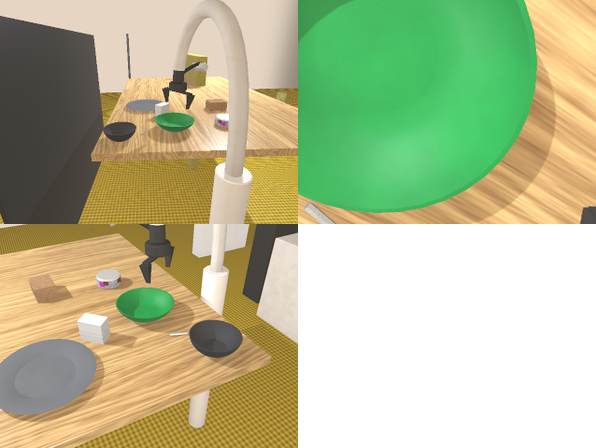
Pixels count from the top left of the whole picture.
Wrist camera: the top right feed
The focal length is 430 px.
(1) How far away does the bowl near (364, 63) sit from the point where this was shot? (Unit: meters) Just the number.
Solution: 0.251
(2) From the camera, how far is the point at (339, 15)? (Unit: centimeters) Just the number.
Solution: 23.8
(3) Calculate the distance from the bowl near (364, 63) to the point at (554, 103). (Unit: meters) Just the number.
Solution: 0.117
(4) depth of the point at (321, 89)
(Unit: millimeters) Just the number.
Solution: 258
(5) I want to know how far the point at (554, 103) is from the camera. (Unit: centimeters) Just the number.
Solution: 26.8
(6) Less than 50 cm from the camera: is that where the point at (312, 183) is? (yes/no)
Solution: yes
